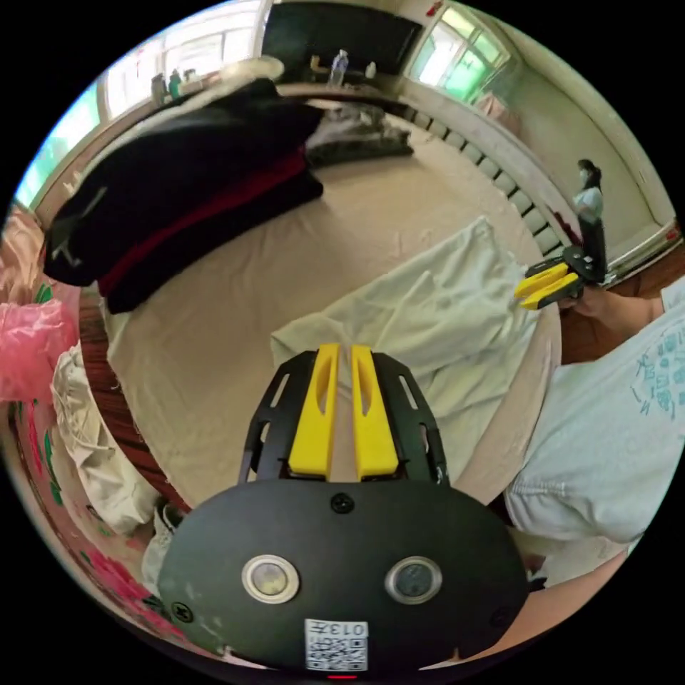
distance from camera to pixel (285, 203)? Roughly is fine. Somewhere near 0.25 meters.
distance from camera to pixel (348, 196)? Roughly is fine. Somewhere near 0.31 meters.
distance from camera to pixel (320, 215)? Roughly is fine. Somewhere near 0.28 meters.
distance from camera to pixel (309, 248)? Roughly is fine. Somewhere near 0.26 meters.
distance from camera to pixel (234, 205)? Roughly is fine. Somewhere near 0.20 meters.
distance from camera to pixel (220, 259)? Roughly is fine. Somewhere near 0.23 meters.
